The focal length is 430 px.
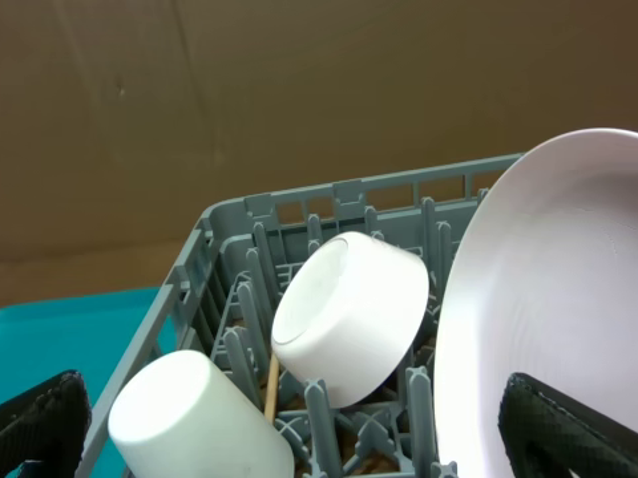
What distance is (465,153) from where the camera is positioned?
0.584 meters

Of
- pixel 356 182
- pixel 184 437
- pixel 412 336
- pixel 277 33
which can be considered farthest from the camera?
pixel 277 33

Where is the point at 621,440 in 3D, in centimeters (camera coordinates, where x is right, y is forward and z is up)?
(4.5, 6.7, -3.0)

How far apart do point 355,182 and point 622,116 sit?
373 mm

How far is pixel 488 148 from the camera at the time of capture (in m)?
0.579

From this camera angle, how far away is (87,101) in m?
0.555

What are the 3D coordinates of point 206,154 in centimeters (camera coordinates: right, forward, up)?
(-15.6, 58.8, 11.7)

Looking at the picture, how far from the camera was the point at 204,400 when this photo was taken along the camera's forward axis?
0.636 feet

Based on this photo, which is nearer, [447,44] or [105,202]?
[447,44]

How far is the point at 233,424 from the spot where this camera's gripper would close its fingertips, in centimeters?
12.6

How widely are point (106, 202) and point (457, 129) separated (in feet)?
1.664

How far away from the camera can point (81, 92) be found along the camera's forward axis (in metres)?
0.550

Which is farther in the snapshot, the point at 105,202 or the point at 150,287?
the point at 105,202

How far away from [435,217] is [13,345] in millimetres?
478

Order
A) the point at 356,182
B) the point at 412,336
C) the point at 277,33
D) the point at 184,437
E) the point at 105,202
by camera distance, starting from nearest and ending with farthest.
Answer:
the point at 184,437 → the point at 412,336 → the point at 356,182 → the point at 277,33 → the point at 105,202

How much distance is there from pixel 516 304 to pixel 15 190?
69.2 cm

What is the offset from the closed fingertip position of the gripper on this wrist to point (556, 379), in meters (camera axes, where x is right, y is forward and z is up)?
(0.112, 0.103, -0.028)

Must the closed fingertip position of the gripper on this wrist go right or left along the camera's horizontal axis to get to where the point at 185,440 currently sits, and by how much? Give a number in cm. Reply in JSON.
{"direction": "left", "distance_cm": 5.3}

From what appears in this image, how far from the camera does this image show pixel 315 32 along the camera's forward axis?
0.515m

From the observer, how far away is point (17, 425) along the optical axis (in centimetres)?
6.9

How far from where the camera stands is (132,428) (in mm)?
189

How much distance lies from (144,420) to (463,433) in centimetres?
15.5

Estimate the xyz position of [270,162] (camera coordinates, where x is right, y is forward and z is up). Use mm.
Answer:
(-68, 592, 105)

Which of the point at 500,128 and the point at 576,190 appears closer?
the point at 576,190

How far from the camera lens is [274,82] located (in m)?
0.543

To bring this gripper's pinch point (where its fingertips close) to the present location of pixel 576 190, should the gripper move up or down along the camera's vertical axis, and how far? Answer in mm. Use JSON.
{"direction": "up", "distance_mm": 55}

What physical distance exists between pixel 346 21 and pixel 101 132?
13.98 inches
